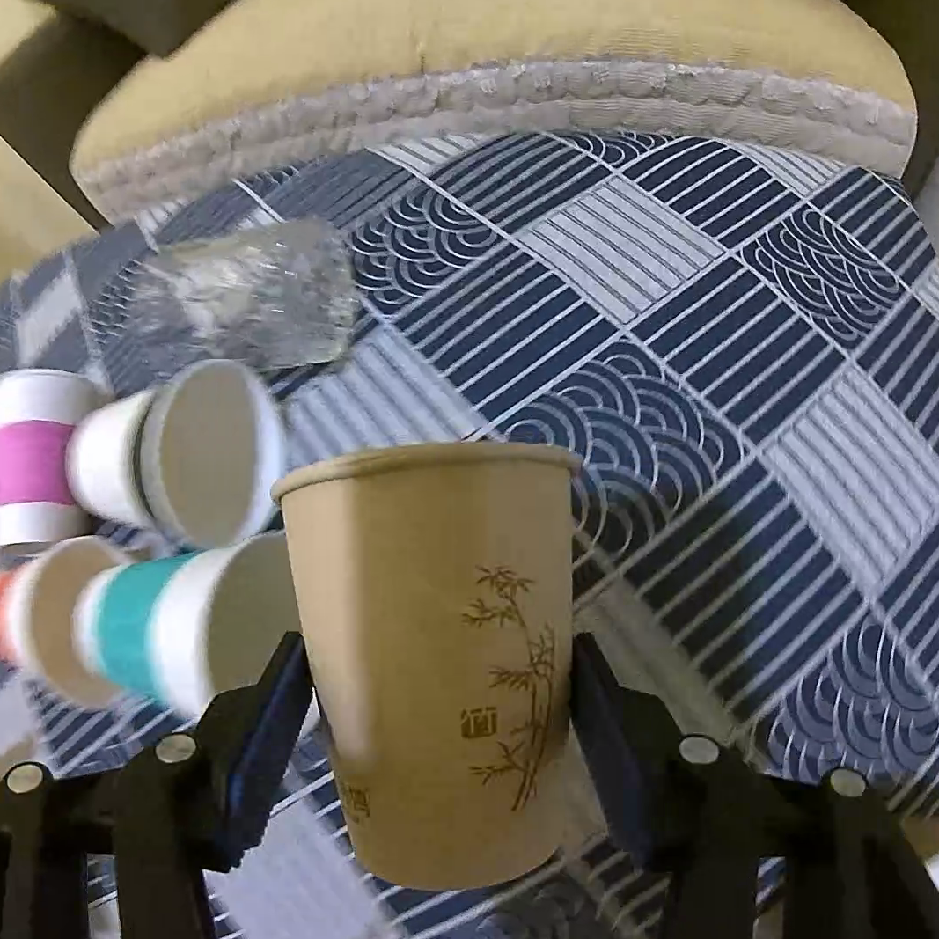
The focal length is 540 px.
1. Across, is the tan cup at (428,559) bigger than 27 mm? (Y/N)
Y
